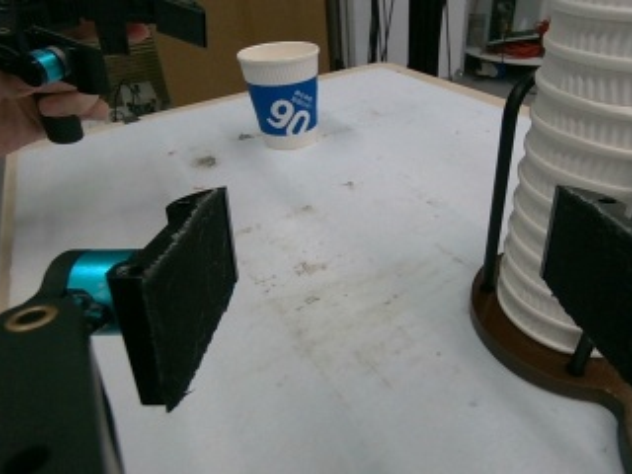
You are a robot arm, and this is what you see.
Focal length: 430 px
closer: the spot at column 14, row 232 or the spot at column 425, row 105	the spot at column 14, row 232
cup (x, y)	column 285, row 93
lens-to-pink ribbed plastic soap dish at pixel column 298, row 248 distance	not in view
